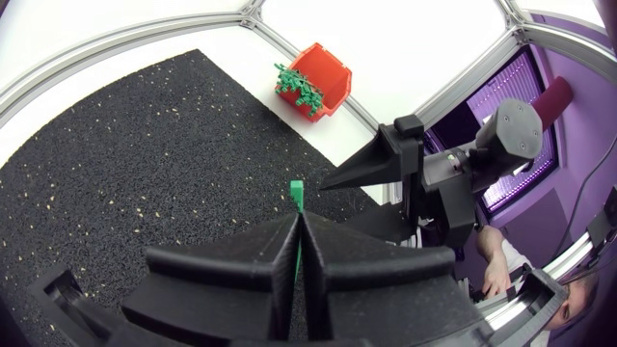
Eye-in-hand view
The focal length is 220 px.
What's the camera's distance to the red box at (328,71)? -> 0.615 metres.
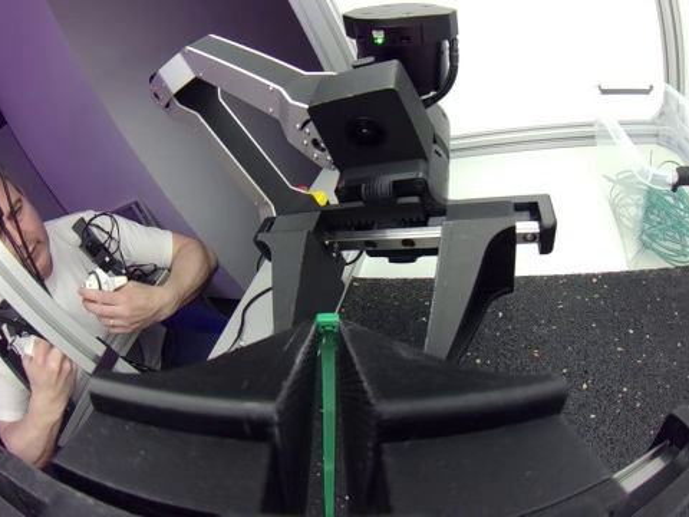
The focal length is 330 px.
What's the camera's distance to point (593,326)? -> 0.294 metres.
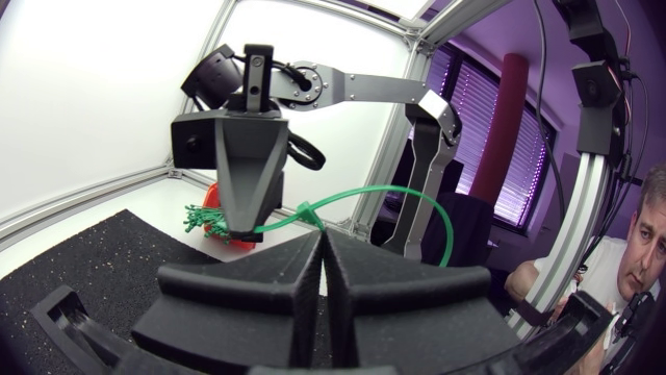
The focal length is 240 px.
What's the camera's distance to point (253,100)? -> 0.151 metres.
